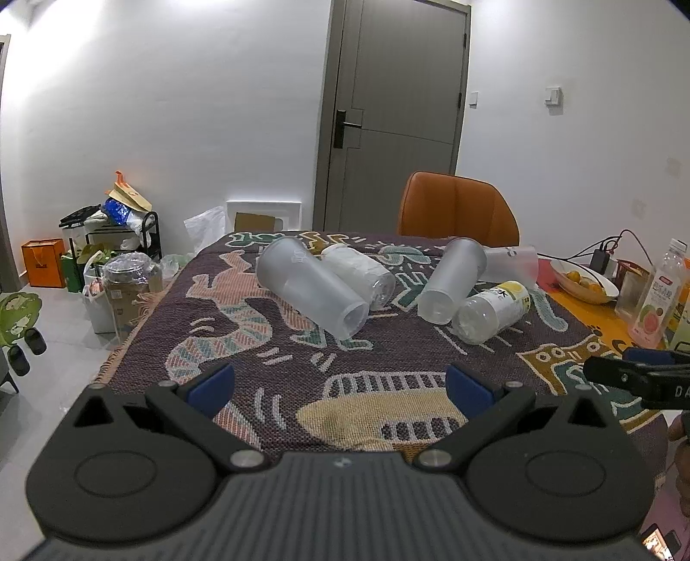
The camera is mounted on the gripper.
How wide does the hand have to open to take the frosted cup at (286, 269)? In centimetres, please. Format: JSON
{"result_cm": 6.5}
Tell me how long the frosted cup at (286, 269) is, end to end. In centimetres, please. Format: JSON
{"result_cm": 16.1}
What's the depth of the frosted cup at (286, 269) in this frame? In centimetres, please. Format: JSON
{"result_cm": 40.1}
